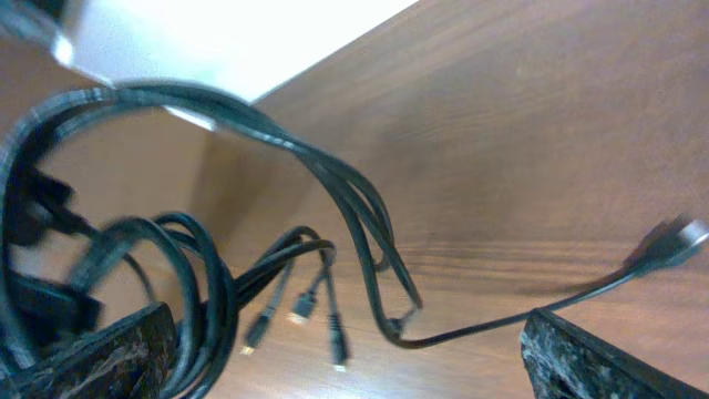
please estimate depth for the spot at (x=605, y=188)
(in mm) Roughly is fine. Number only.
295
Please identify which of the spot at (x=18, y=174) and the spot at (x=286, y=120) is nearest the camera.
spot at (x=18, y=174)
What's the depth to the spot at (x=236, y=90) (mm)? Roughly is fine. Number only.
863
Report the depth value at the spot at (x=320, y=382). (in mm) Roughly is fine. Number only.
457
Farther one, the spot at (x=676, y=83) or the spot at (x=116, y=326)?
spot at (x=676, y=83)
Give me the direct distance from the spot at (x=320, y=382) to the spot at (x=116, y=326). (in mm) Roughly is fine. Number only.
433
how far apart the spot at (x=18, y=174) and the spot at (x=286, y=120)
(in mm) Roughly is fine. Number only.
562
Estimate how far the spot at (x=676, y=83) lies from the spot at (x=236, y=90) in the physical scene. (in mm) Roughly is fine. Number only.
806
